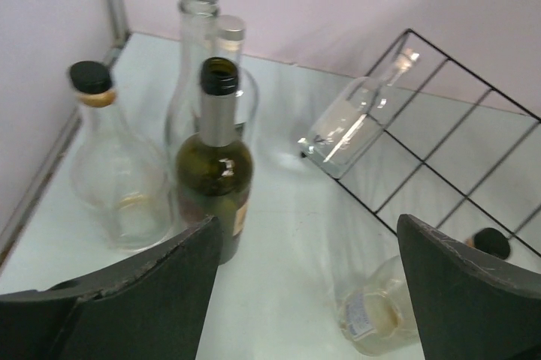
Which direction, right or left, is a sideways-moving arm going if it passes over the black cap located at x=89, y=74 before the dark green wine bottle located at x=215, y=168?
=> Right.
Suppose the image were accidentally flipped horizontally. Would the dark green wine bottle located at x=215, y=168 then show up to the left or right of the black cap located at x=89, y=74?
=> Left.
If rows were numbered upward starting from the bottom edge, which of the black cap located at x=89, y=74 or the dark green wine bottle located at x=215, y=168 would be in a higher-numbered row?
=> The black cap.
